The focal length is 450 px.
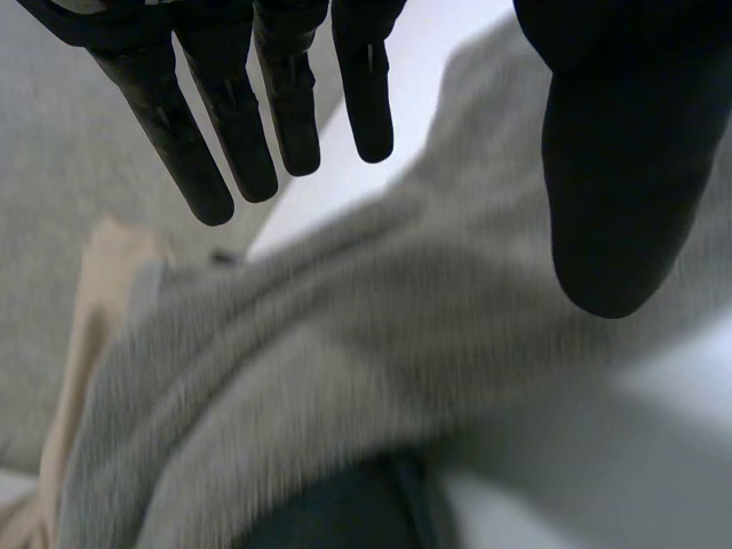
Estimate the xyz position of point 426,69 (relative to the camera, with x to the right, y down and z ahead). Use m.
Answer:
(0.068, -0.241, 0.514)

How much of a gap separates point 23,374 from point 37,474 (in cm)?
14.1

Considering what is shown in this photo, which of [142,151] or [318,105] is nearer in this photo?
[142,151]

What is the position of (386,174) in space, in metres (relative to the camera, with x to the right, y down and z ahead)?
(0.019, -0.103, 0.447)

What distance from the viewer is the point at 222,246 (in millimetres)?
664

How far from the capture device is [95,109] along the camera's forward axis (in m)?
0.558

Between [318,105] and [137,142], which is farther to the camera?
[318,105]

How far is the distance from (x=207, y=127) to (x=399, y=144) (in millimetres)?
311

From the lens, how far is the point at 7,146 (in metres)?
0.522

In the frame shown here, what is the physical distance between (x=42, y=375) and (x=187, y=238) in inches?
10.04

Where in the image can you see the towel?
[344, 366]

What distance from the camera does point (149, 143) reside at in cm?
59.5

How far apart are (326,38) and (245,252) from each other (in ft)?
1.159

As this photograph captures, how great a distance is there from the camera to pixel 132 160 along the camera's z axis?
58.9 cm

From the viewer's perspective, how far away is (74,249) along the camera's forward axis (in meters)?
0.574

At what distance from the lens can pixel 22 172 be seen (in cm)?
53.3

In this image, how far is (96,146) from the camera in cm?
56.6
